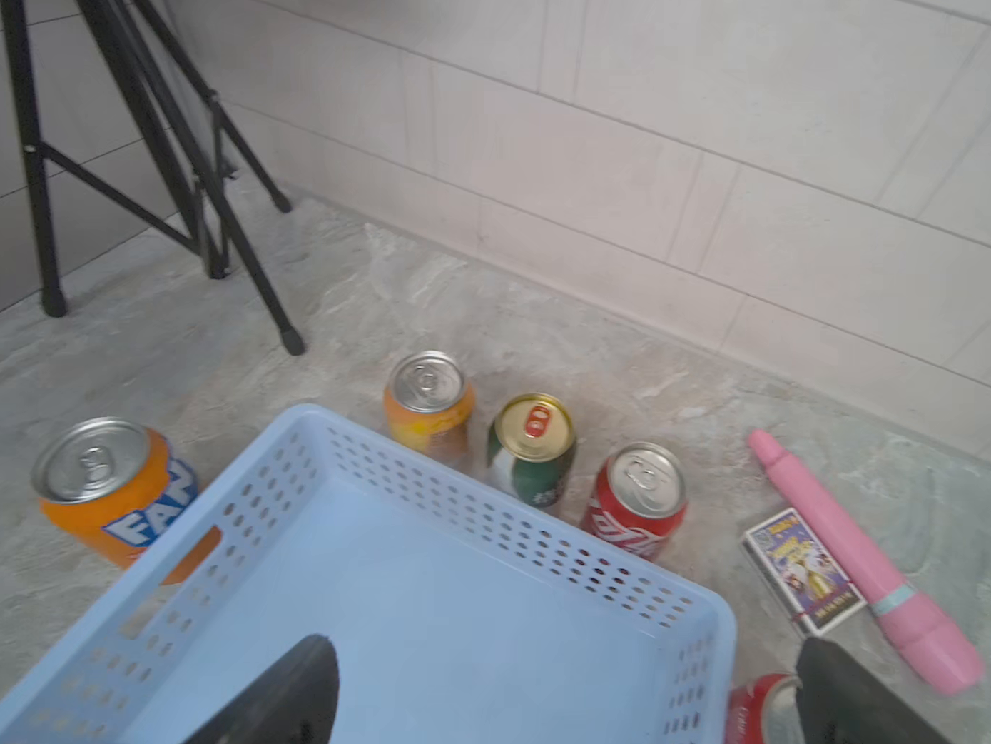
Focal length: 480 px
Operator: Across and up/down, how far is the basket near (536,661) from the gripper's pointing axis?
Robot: left: 2.3 centimeters, down: 23.4 centimeters
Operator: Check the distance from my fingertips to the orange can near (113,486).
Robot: 30.8 centimeters
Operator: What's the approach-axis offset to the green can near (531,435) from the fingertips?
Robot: 21.8 centimeters
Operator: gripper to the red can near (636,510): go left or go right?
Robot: right
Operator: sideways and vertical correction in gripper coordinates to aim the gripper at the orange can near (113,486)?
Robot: left: 25.5 centimeters, down: 7.9 centimeters
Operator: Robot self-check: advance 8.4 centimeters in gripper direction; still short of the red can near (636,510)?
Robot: yep
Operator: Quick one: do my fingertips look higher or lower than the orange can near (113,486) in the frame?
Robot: lower
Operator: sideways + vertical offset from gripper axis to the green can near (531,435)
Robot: left: 2.6 centimeters, down: 8.9 centimeters
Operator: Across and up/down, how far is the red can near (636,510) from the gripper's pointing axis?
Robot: right: 4.3 centimeters, down: 11.7 centimeters
